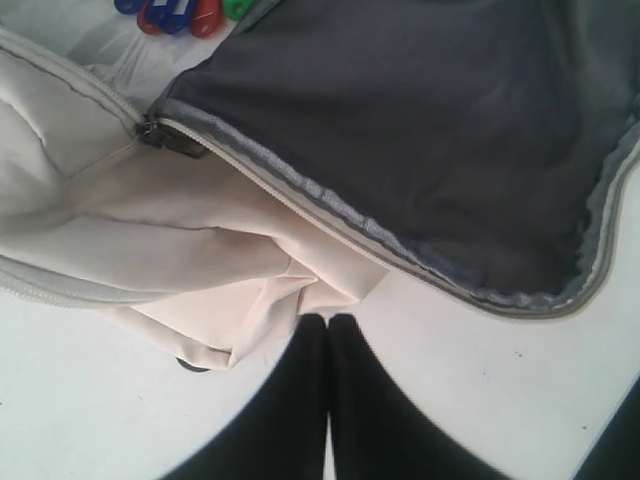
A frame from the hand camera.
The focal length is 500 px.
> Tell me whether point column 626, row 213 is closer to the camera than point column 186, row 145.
No
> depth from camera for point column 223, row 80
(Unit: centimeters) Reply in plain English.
22.0 cm, roughly.
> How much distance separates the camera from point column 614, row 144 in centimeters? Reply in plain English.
It's roughly 28.5 cm from the lens.
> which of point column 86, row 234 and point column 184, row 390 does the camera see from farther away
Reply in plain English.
Point column 184, row 390 is the more distant one.
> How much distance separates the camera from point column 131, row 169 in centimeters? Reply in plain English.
About 20.6 cm from the camera.
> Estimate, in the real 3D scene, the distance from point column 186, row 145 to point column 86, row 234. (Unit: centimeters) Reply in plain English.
I'd say 5.9 cm.
